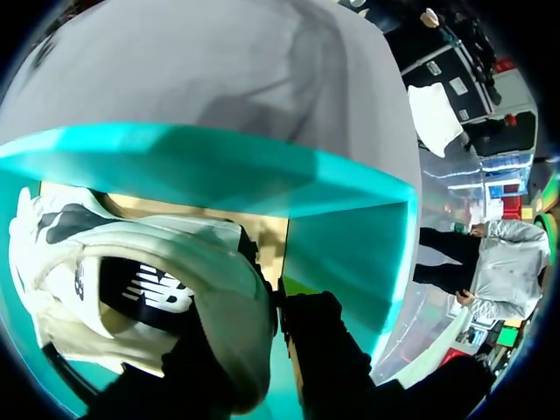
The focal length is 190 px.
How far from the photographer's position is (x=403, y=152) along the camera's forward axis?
263 millimetres

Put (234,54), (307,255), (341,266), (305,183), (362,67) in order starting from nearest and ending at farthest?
1. (305,183)
2. (341,266)
3. (307,255)
4. (234,54)
5. (362,67)

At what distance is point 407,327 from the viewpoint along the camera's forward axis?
1.424m

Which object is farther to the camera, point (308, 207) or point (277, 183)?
point (308, 207)

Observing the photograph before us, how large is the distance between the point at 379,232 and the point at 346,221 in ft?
0.085

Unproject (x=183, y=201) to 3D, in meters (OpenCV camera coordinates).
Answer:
(-0.071, -0.006, 0.133)

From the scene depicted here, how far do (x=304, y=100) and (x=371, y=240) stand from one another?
7.88 inches

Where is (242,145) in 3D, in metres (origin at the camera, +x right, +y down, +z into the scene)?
(-0.007, -0.015, 0.043)

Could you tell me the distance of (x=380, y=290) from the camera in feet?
0.220

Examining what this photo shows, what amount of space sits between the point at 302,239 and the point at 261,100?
0.162 meters

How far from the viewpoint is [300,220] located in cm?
16.1

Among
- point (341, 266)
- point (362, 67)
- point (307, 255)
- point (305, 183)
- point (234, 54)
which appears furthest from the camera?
point (362, 67)

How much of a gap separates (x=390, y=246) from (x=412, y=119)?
1.305 feet

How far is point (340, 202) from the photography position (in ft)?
0.270

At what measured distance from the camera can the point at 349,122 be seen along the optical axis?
225 mm

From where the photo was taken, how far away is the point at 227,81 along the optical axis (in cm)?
17.8

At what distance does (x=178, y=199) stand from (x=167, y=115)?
0.371ft

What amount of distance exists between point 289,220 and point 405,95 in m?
0.412

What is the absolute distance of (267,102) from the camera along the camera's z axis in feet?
0.629

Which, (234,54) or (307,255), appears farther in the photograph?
(234,54)

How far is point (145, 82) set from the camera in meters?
0.148

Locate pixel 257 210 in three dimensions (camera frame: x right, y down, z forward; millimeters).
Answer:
(-13, 1, 147)

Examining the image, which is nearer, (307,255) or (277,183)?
(277,183)
